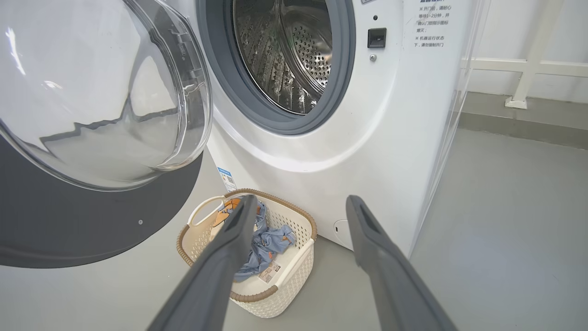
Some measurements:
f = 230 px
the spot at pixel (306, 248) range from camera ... 0.39 m
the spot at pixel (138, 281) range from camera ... 0.54 m
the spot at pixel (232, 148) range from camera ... 0.56 m
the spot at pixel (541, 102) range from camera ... 0.80 m
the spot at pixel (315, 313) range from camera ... 0.43 m
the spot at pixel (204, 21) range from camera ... 0.41 m
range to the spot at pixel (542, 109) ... 0.76 m
